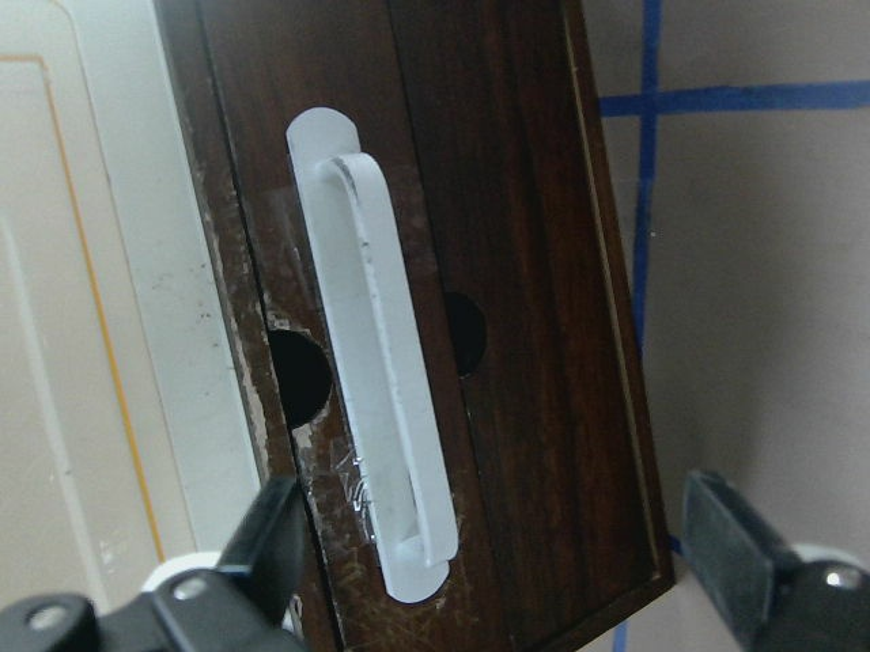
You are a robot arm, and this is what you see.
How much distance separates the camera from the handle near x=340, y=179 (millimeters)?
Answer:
240 mm
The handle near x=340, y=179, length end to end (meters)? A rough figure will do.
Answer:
0.21 m
